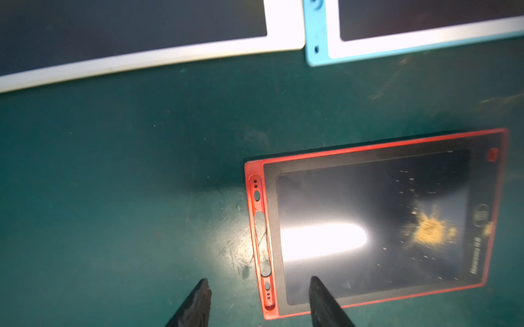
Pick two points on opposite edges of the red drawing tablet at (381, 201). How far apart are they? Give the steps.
Physical size ≈ 14.6 cm
Edges: (373, 145), (395, 299)
Apparent size = √((395 - 373)² + (299 - 145)²) = 156 px
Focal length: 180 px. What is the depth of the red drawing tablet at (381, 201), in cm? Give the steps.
Distance = focal length · physical size / apparent size = 180 · 14.6 / 156 = 16.8 cm
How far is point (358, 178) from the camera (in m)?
0.155
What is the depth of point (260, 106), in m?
0.141
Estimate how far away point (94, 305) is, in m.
0.168
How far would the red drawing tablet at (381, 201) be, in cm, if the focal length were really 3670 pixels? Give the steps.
Distance = focal length · physical size / apparent size = 3670 · 14.6 / 156 = 343.5 cm
